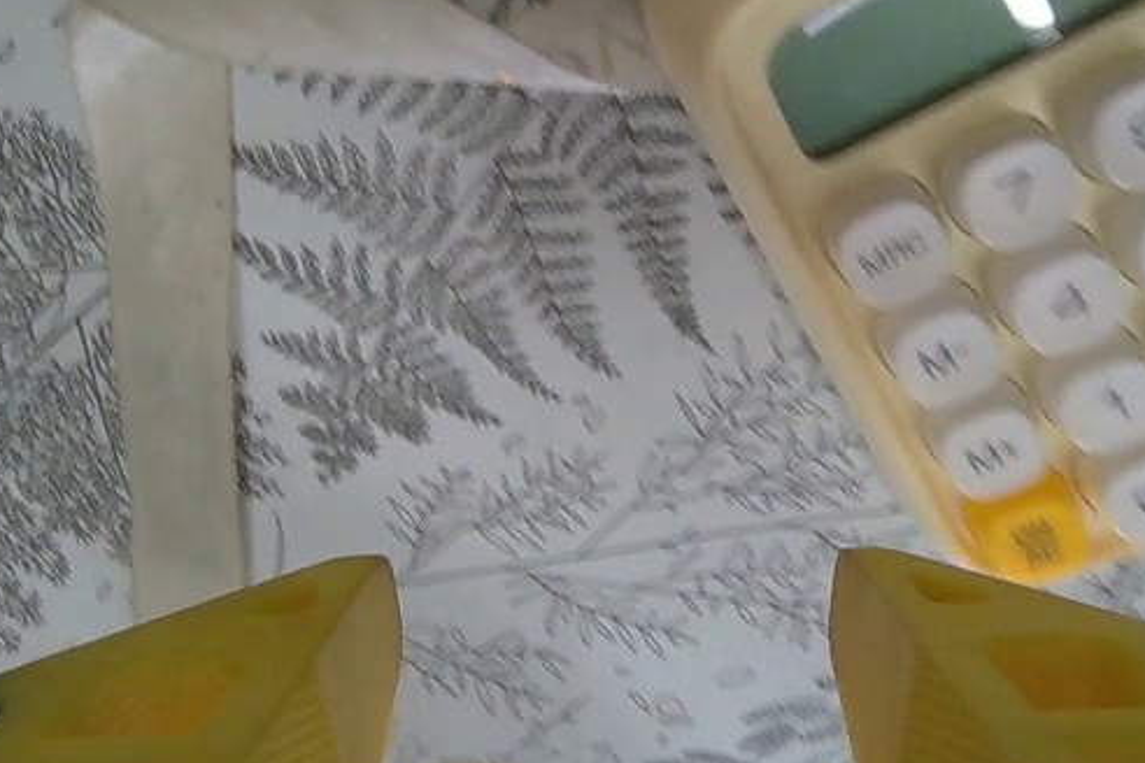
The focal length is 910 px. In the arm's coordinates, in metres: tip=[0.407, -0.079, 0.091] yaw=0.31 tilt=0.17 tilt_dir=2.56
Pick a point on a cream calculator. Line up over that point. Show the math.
Cream calculator: pixel (999, 31)
Where the gripper would land: (654, 320)
Error right in the picture: about 0.048 m
Error up in the picture: about 0.052 m
Picture right, in the arm's axes = (cos(yaw), sin(yaw)) = (cos(0.31), sin(0.31)) = (0.952, 0.305)
Picture up, in the arm's axes = (-sin(yaw), cos(yaw)) = (-0.305, 0.952)
Move = error right * picture right + error up * picture up = 0.048 * (0.952, 0.305) + 0.052 * (-0.305, 0.952) = (0.030, 0.064) m
Target = tip + move = (0.407, -0.079) + (0.030, 0.064) = (0.437, -0.015) m
Length of the move = sqrt(0.030^2 + 0.064^2) = 0.071 m
Lined up to begin with (within 0.02 m)? 0.071 >= 0.02, so no
